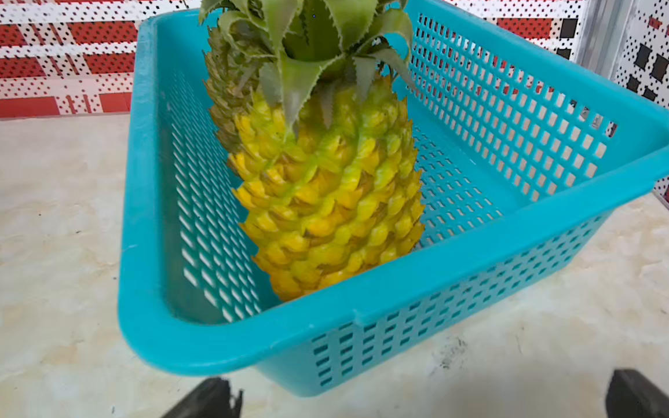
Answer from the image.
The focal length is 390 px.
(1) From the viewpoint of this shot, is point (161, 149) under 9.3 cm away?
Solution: No.
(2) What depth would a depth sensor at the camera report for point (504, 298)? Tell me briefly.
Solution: Estimated at 23.3 cm.
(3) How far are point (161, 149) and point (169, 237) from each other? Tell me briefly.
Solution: approx 6.1 cm
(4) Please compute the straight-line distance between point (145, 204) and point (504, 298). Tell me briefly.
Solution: Close to 19.8 cm.
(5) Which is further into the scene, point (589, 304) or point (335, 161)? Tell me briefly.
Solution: Point (589, 304), I'd say.
